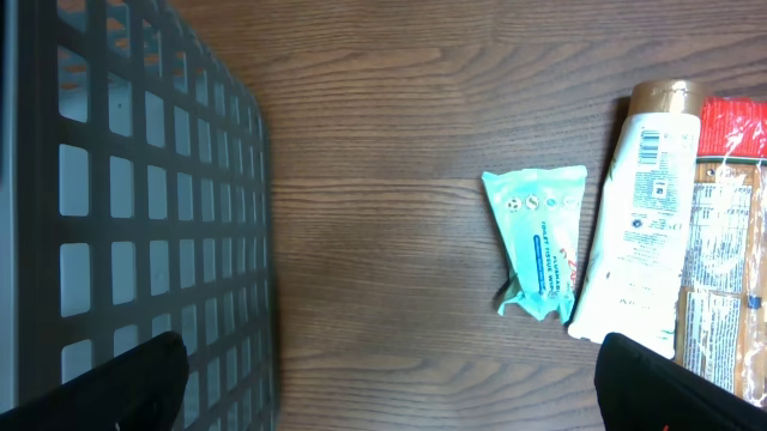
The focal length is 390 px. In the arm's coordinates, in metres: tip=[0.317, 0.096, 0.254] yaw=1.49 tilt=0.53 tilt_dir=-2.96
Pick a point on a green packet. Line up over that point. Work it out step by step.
Green packet: at (533, 195)
Where the gripper would land: (426, 271)
Gap right in the picture ≈ 0.088 m
Gap up in the picture ≈ 0.065 m
Picture right, in the arm's axes = (cos(yaw), sin(yaw)) = (cos(1.49), sin(1.49)) = (0.081, 0.997)
Picture up, in the arm's axes = (-sin(yaw), cos(yaw)) = (-0.997, 0.081)
Move = gap right × picture right + gap up × picture up = 0.088 × (0.081, 0.997) + 0.065 × (-0.997, 0.081) = (-0.058, 0.093) m
New position = tip + move = (0.317, 0.096) + (-0.058, 0.093) = (0.259, 0.189) m
Distance to move = √((-0.058)² + 0.093²) = 0.110 m
Lined up already (within 0.02 m)? 0.110 ≥ 0.02, so no
